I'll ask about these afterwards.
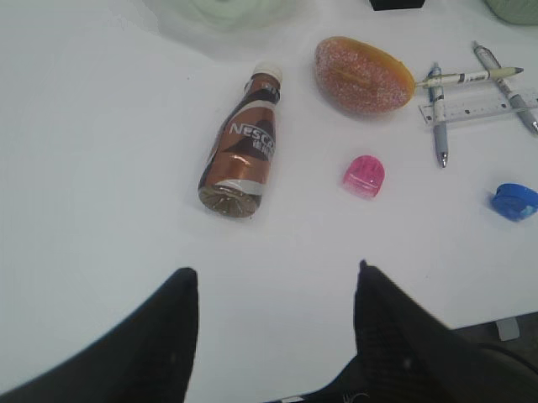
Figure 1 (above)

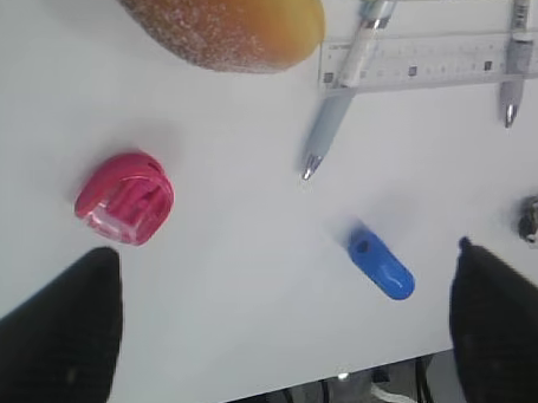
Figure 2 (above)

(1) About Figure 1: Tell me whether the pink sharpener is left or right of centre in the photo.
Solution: right
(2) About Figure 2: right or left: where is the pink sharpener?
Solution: left
